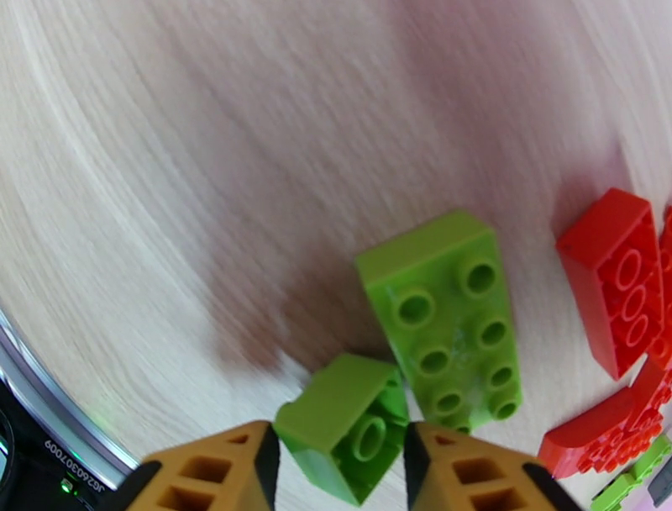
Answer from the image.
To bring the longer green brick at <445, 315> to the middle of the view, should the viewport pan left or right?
Right.

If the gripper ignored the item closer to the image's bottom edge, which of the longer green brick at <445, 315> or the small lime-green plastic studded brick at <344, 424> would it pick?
The longer green brick.

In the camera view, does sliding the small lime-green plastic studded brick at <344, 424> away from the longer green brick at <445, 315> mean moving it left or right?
Left.

